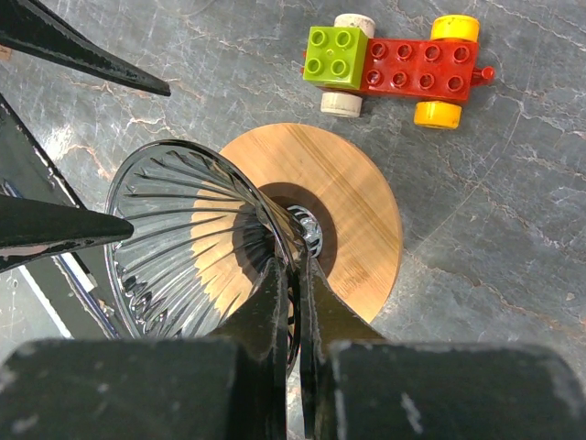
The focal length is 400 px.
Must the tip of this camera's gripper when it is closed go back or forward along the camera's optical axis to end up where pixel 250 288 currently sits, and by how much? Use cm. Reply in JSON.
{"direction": "forward", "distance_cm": 5.2}

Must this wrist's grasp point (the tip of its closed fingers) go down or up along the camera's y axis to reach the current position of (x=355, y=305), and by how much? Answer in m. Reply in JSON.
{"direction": "down", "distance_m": 0.024}

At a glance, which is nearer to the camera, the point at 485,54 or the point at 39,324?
the point at 485,54

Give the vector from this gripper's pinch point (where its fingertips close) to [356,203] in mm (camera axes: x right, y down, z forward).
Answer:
(28, -25, 37)

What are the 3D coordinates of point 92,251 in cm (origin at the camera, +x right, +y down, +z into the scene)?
(-20.6, 3.3, 41.0)

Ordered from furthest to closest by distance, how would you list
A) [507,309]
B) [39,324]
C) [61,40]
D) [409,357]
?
[39,324] → [507,309] → [61,40] → [409,357]

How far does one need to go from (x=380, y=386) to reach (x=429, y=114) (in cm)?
23.0

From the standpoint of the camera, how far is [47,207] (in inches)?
6.03

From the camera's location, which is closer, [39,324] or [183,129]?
[183,129]

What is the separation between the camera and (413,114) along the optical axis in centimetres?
26.3

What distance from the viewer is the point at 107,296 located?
1.332 ft

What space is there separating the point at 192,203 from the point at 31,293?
384mm

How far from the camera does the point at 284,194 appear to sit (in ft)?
0.655

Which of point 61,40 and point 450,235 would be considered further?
point 450,235

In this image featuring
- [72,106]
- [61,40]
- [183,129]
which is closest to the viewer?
[61,40]

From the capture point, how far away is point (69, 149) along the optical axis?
1.341 ft

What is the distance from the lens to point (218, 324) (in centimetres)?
19.9

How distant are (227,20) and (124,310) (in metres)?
0.239

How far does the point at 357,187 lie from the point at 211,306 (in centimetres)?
9.3

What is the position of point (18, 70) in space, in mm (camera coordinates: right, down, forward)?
(-295, -161, 429)

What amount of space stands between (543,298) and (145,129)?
34.1 cm

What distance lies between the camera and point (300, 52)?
0.957 ft

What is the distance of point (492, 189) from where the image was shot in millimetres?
248

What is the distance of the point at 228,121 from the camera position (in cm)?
32.4

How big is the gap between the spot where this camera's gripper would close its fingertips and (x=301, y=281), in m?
0.034

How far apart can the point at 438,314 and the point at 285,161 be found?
158 millimetres

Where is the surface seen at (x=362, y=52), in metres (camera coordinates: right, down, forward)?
(0.042, -0.100, 0.237)
